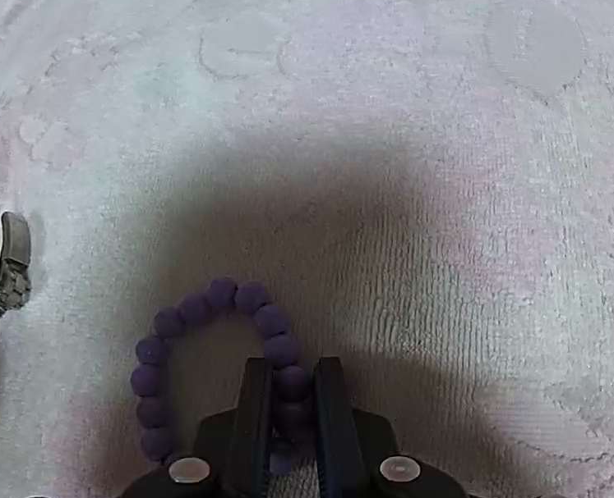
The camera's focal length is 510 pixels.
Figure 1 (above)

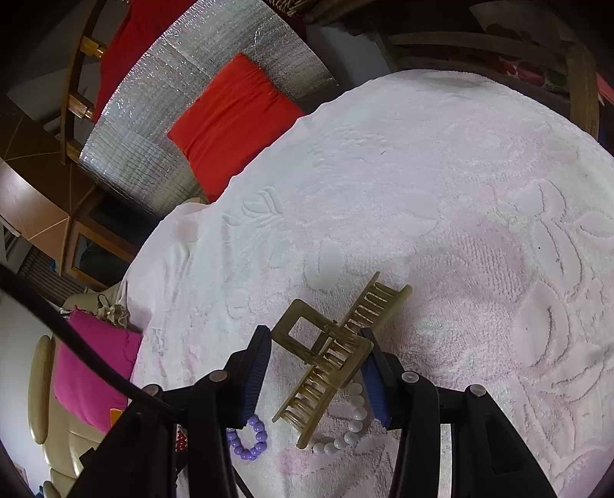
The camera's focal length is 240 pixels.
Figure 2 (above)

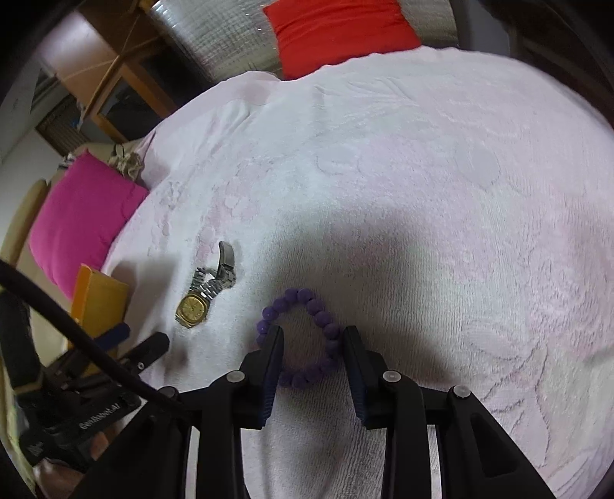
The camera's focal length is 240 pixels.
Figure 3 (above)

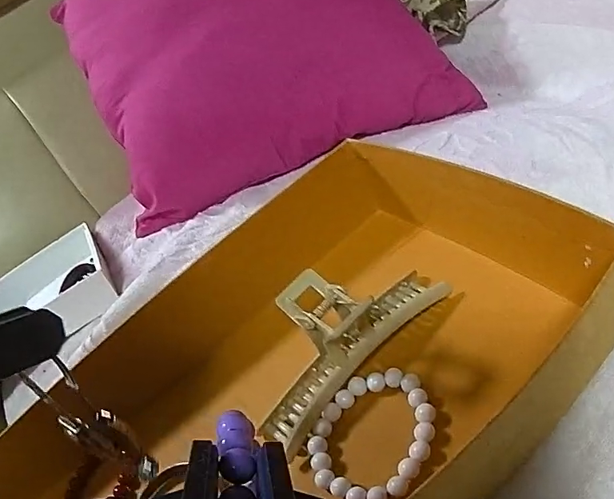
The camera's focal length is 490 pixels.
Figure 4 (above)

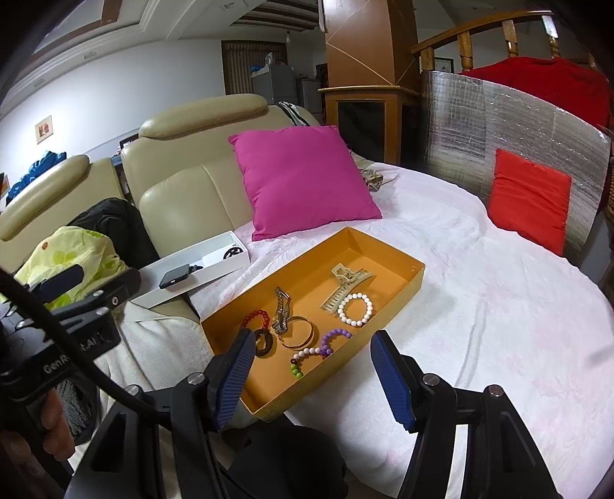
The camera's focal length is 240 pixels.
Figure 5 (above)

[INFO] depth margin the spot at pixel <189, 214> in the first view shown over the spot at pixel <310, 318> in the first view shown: 0.028 m
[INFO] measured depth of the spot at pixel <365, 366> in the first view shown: 0.125 m
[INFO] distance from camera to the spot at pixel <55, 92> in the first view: 0.225 m
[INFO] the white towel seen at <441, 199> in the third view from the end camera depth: 0.132 m
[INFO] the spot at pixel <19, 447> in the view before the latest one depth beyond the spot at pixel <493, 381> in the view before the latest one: 0.041 m
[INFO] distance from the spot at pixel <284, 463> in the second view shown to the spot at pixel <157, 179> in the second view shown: 1.075 m
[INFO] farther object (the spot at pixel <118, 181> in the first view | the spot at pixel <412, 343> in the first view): the spot at pixel <118, 181> in the first view
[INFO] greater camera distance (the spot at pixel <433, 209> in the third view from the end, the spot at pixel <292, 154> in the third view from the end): the spot at pixel <292, 154> in the third view from the end
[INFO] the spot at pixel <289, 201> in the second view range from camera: 0.310 m
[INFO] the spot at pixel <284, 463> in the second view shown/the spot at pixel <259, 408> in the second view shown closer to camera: the spot at pixel <284, 463> in the second view shown
